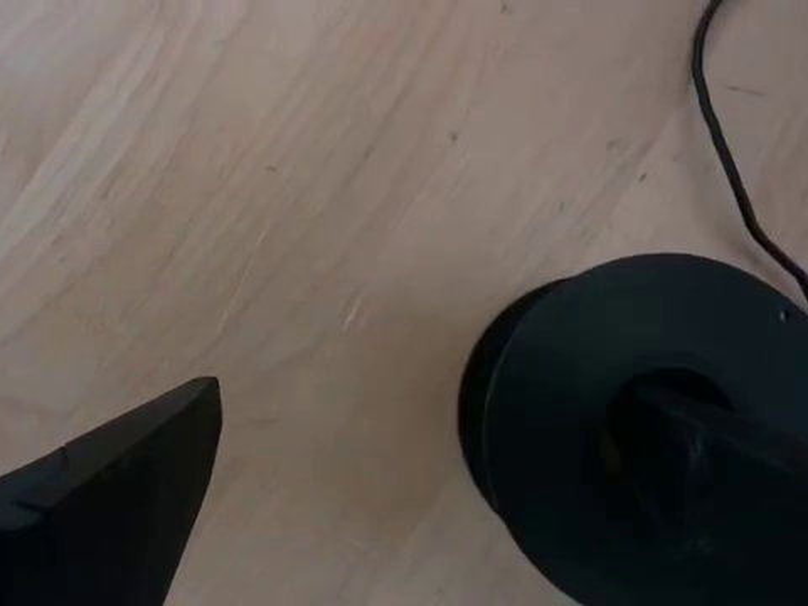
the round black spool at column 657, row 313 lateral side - Right
